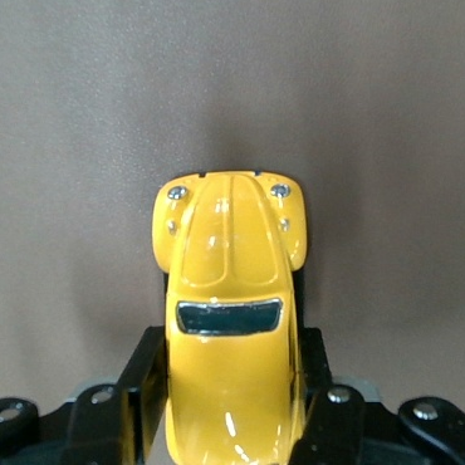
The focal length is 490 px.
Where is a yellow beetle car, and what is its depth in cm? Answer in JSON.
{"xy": [229, 229], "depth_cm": 13.9}
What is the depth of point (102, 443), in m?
0.092
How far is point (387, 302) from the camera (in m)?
0.169
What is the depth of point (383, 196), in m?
0.165
